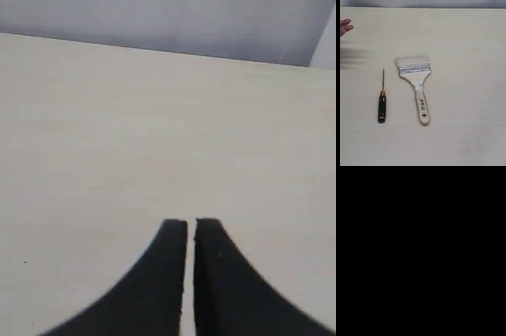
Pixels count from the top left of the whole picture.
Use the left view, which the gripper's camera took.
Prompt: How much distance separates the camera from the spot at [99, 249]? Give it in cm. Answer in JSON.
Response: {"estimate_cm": 34.0}

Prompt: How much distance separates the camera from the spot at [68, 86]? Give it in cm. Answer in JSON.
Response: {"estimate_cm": 55.7}

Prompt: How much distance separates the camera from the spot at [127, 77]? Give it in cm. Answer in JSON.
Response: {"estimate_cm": 60.7}

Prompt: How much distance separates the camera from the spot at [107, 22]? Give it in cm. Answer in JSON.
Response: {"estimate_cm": 69.9}

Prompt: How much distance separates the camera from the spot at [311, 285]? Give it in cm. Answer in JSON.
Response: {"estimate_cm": 33.5}

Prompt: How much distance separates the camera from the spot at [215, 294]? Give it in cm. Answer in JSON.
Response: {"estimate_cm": 7.7}

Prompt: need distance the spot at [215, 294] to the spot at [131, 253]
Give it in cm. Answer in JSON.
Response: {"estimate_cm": 27.0}

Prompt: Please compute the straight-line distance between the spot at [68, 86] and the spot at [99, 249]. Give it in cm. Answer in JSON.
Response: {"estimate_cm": 28.8}

